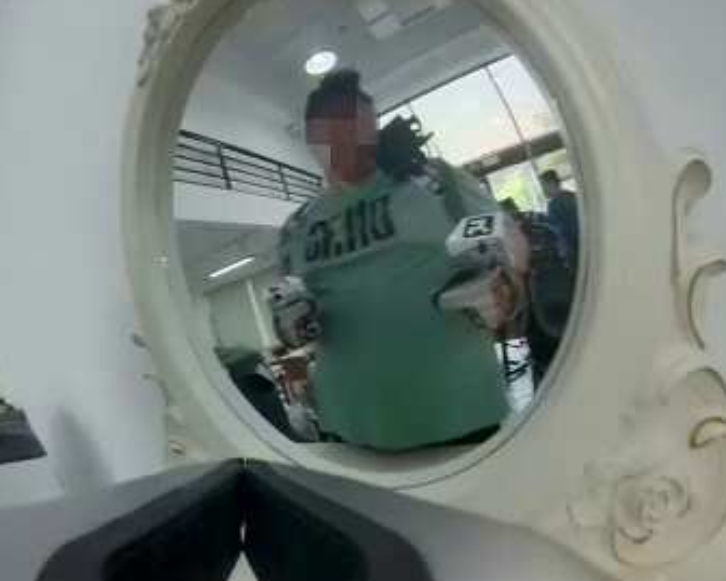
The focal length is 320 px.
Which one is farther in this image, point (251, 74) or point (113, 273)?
point (113, 273)

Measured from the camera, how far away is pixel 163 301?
37.4cm

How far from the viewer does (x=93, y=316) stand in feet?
1.545

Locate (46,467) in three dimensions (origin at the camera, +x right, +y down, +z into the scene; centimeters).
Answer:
(-68.1, 42.1, 44.2)

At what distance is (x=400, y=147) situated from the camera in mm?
300

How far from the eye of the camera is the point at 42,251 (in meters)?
0.560

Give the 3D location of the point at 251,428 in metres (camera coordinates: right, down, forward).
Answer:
(-0.129, 0.173, 0.366)

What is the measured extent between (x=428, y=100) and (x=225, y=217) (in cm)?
25.2

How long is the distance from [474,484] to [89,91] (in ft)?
2.646

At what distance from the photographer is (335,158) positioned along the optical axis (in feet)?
1.055

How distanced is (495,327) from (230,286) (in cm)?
28.7

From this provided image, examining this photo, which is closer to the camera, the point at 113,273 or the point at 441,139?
the point at 441,139

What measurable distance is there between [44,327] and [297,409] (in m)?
0.828

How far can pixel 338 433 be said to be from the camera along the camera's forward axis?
0.352 m

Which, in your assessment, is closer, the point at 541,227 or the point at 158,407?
the point at 541,227

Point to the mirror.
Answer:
(379, 204)

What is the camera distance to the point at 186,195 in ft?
1.225

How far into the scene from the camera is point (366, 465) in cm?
33.9
